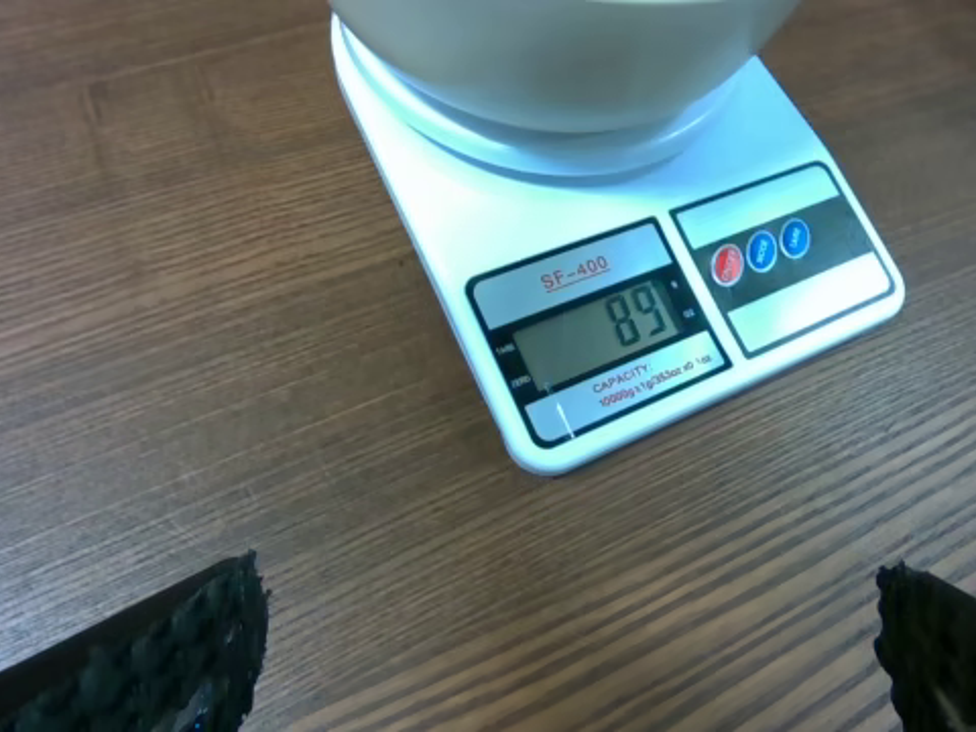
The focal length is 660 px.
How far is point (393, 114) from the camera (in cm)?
21.4
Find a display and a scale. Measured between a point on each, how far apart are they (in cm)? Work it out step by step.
Display: at (600, 332), depth ≈ 20.2 cm
Scale: at (655, 257), depth ≈ 21.3 cm
Gap in the image plane ≈ 3.1 cm
Depth gap = 21.3 - 20.2 = 1.1 cm
Total distance = √(gap in the image plane² + depth gap²) = √(3.1² + 1.1²) = 3.3 cm
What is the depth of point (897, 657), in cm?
9.5
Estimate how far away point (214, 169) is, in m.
0.22
